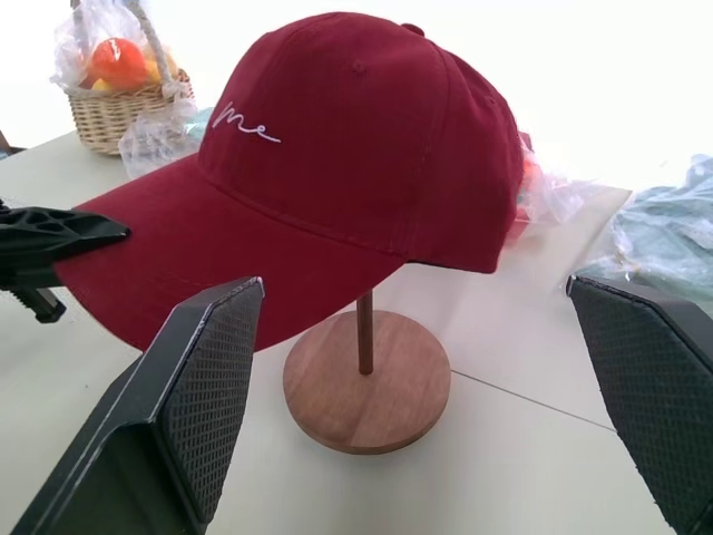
In this image, the depth of the wicker basket at (117,106) is roughly 67.2cm.
In this image, the depth of the hat stand at (367,378) is roughly 35.4cm.
In this image, the depth of point (370,186) is roughly 19.3cm.
